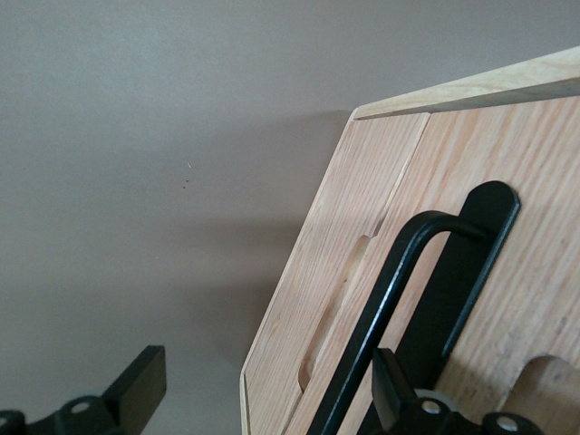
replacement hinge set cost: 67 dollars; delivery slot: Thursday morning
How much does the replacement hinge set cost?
67 dollars
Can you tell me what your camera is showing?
I see a light wooden cabinet-like piece with a black bar handle and grooves cut into it, against a plain grey surface, with my dark gripper fingers at the bottom edge.
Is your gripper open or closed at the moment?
It's open.
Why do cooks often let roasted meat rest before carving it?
Resting helps the meat hold on to its juices when it's cut.
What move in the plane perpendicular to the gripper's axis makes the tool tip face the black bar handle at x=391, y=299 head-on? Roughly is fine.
5cm to the right and 3cm up, then it's aligned.
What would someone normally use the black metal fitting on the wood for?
It's a handle for gripping and pulling something open or shut.
